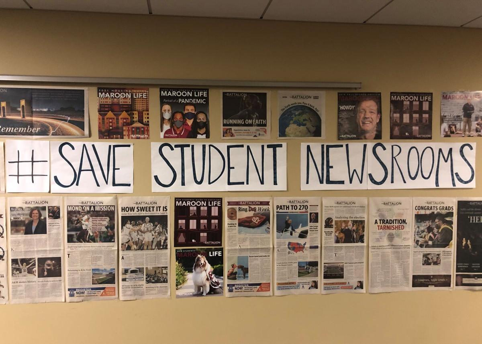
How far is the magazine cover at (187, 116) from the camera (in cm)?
136.0
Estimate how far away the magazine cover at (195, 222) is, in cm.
138.5
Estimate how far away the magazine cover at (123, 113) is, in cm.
133.9
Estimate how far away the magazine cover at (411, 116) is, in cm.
143.9
